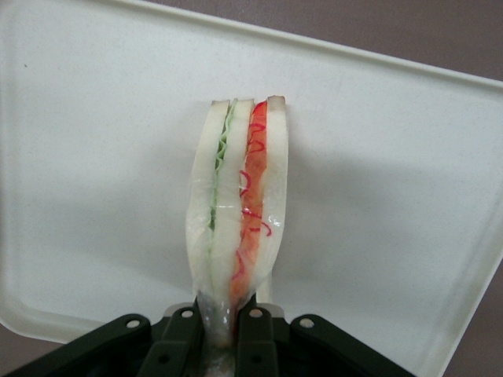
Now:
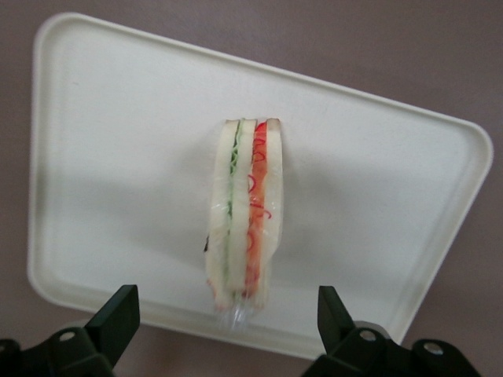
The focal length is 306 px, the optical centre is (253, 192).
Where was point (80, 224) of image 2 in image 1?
[45, 240]
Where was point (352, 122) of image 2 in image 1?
[374, 98]
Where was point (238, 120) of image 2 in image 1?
[228, 101]
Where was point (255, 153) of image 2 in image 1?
[251, 142]
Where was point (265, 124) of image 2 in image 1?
[265, 104]
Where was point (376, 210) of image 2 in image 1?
[408, 210]
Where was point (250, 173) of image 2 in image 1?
[243, 168]
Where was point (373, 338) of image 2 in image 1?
on the gripper
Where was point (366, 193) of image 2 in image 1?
[395, 188]
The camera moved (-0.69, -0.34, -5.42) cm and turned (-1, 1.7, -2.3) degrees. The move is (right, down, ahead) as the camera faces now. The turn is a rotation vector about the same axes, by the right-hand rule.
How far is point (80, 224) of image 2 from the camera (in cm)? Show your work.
In image 1: (45, 240)
Lens distortion: small
With the camera's turn undone = (45, 240) rotated by (1, -1.7, 2.3) degrees = (30, 227)
Disparity in x = 30 - 80 = -50 px
Pixels from centre = 30 - 253 = -223 px
Depth = (focal length * move right - pixels from centre * move ahead) / disparity = (306 * (-0.69) - (-223) * (-5.42)) / (-50) = (-211.14 - 1208.66) / (-50) = -1419.8 / (-50) = 28.4 cm
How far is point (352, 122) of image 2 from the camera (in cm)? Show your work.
In image 1: (374, 98)
Lens distortion: small
With the camera's turn undone = (374, 98) rotated by (1, -1.7, 2.3) degrees = (368, 98)
Disparity in y = 98 - 122 = -24 px
Pixels from centre = 98 - 192 = -94 px
Depth = (focal length * move down - pixels from centre * move ahead) / disparity = (306 * (-0.34) - (-94) * (-5.42)) / (-24) = (-104.04 - 509.48) / (-24) = -613.52 / (-24) = 25.6 cm
